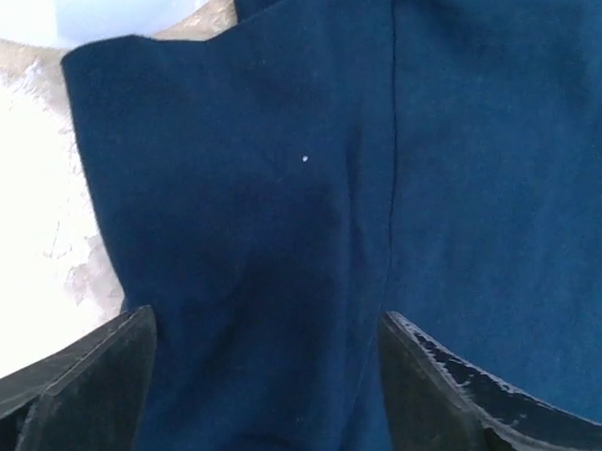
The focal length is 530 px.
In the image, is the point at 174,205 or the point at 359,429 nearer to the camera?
the point at 174,205

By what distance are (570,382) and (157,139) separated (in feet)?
0.60

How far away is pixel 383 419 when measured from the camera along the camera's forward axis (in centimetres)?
19.7

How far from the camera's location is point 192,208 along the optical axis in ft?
0.56

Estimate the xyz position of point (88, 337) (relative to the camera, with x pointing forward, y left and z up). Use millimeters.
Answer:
(118, 48, -25)

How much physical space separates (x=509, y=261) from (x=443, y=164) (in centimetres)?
4.6

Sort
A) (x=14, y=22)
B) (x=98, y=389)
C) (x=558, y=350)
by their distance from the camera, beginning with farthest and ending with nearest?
(x=558, y=350), (x=14, y=22), (x=98, y=389)

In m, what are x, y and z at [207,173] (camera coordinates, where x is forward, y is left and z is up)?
(0.173, 0.030, 0.017)

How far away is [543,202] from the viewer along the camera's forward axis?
20.5 centimetres

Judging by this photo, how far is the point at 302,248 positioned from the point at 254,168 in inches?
1.26

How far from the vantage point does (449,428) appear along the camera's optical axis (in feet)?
0.28

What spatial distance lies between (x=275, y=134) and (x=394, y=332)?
0.276 ft

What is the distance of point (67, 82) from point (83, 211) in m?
0.04

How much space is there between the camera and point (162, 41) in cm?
16.8

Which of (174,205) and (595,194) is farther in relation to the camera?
(595,194)

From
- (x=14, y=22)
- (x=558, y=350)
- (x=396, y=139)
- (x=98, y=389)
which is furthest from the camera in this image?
(x=558, y=350)

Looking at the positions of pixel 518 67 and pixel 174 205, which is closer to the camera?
pixel 174 205

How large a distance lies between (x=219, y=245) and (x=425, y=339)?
0.262 ft

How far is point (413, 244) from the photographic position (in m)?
0.20

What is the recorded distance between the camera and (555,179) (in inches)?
8.11

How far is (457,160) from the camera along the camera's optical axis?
0.20 meters

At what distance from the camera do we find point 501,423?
0.245ft

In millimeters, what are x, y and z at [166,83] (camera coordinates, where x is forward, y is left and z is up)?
(168, 43, 45)
